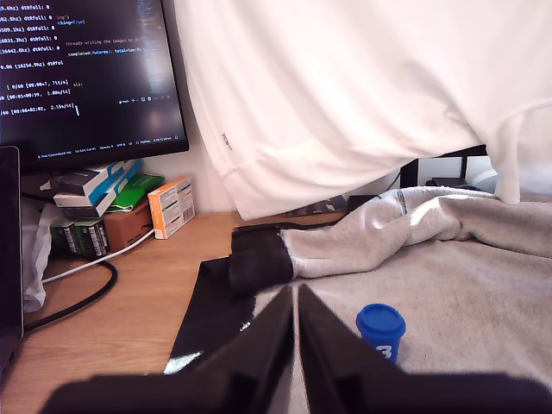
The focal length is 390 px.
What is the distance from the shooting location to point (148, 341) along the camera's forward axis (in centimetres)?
36.4

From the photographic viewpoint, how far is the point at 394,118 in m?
0.444

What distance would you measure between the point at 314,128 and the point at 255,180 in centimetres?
10.1

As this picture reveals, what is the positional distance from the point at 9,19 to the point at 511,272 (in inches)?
24.18

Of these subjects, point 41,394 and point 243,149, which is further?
point 243,149

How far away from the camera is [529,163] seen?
1.501 feet

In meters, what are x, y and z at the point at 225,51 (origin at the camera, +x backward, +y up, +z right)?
(-0.463, 0.183, -0.063)

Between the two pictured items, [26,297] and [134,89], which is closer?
[26,297]

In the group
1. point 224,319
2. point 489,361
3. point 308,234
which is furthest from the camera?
point 308,234

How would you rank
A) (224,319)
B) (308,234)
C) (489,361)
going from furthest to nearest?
1. (308,234)
2. (224,319)
3. (489,361)

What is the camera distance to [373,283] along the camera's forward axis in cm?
41.6

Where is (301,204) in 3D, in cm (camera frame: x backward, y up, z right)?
(-51.6, 0.1, 3.0)

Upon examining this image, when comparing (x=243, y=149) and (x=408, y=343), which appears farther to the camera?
(x=243, y=149)

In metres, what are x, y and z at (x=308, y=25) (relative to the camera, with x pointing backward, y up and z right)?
(-0.427, 0.197, 0.032)

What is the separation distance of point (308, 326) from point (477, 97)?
41.2 centimetres

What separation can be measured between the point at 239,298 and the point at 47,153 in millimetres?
315

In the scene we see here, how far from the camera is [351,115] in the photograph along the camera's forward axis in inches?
17.84

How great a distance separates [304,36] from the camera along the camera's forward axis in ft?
1.414

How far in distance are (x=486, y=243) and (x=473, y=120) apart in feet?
0.484

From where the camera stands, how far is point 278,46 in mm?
444

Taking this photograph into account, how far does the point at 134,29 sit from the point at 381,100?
0.317 meters

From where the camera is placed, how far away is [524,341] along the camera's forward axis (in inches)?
12.45

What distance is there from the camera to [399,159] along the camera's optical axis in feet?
1.525
